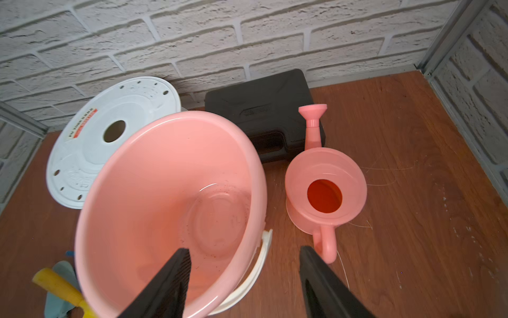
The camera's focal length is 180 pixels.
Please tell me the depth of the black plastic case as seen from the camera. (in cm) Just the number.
36.6
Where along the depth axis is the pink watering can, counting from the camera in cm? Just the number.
22.5
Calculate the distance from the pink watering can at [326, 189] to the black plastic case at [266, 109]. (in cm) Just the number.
20.1
